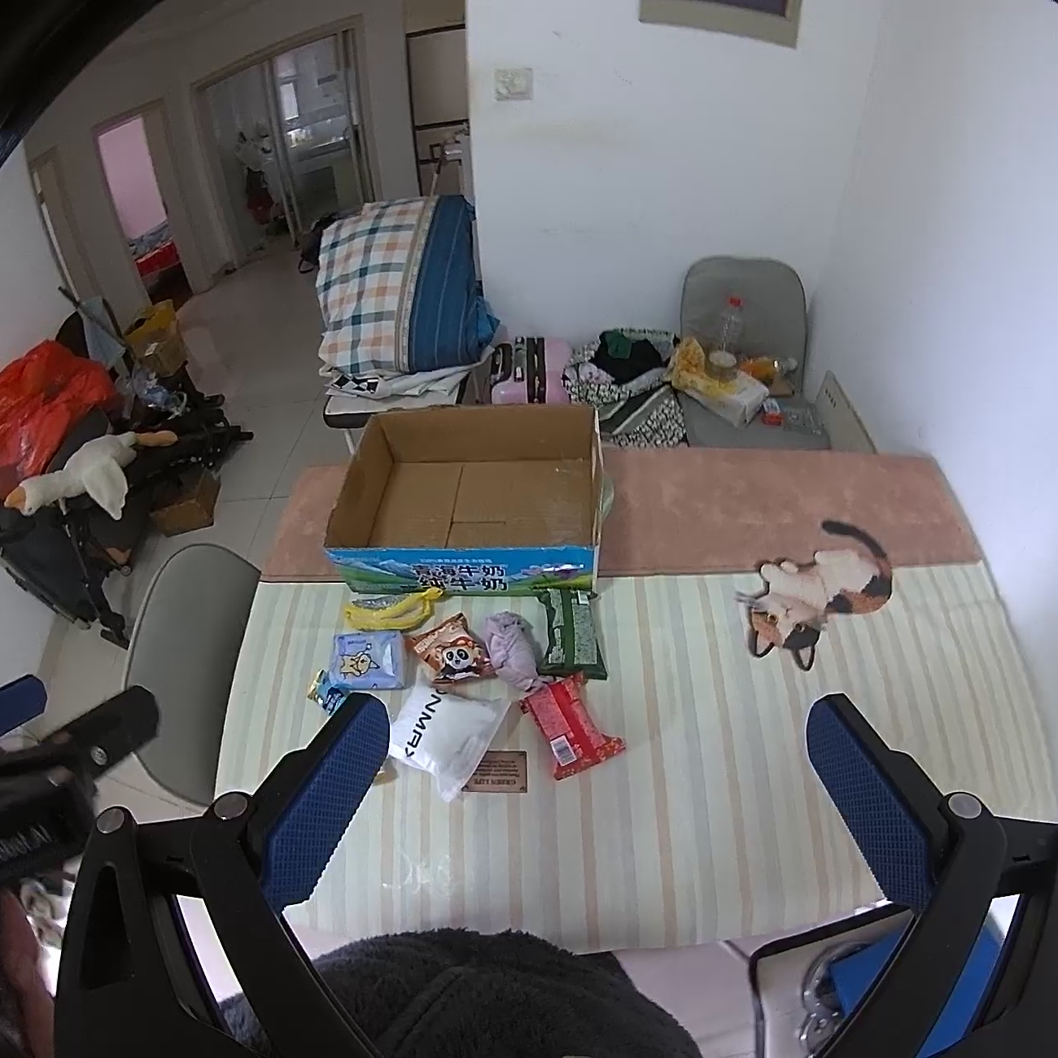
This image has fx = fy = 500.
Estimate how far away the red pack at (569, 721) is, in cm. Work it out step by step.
Real size ≈ 10.4 cm
Edge pixels: (552, 683), (591, 766)
Size in pixels = √((591 - 552)² + (766 - 683)²) = 92 px
Distance = focal length × real size / size in pixels = 500 × 10.4 / 92 = 56.5 cm
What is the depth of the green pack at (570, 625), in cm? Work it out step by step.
Real size ≈ 10.1 cm
Edge pixels: (569, 591), (573, 673)
Size in pixels = √((573 - 569)² + (673 - 591)²) = 82 px
Distance = focal length × real size / size in pixels = 500 × 10.1 / 82 = 61.6 cm
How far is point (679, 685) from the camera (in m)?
0.598
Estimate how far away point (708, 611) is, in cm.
65.7
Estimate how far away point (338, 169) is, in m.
2.864
